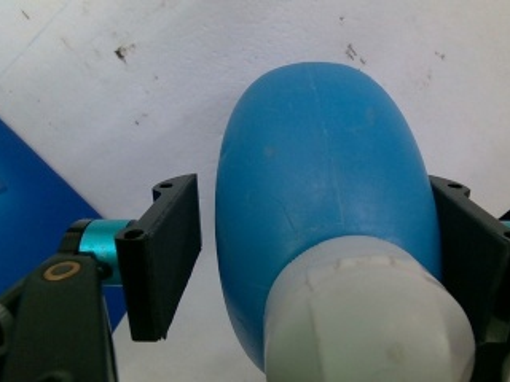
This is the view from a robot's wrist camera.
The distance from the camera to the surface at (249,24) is 21.5 centimetres.
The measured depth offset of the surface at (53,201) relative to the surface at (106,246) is 13.4 centimetres.
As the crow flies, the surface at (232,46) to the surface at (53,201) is 14.5 centimetres.
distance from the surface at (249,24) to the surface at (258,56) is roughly 2.0 centimetres
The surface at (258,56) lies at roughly 21.9 centimetres from the camera.
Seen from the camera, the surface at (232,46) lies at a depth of 21.8 centimetres.
